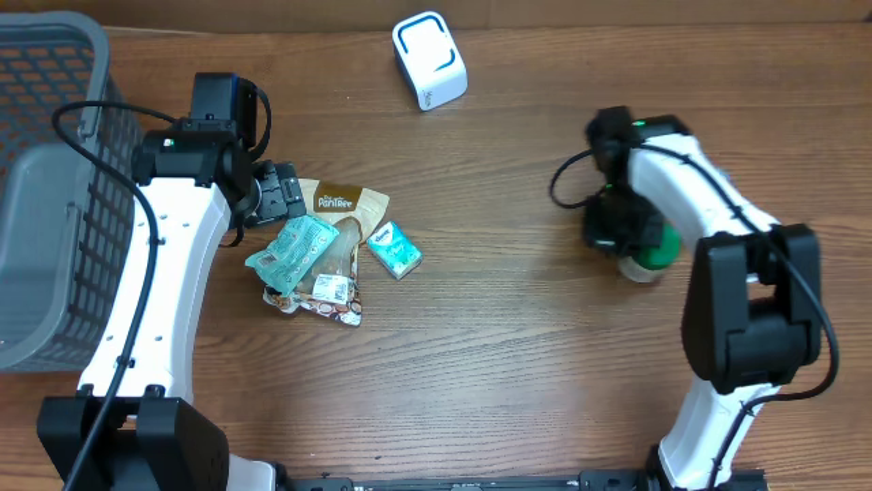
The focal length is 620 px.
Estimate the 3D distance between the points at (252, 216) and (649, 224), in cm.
50.0
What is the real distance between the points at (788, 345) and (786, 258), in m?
0.07
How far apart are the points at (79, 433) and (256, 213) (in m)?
0.34
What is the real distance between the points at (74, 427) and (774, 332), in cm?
51.7
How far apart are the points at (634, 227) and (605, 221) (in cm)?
3.6
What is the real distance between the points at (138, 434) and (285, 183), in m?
0.38
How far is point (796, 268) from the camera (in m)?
0.49
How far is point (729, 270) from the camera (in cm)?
48.8
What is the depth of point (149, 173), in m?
0.50
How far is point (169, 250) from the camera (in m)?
0.46
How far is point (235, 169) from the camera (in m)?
0.53
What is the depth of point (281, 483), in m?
0.70
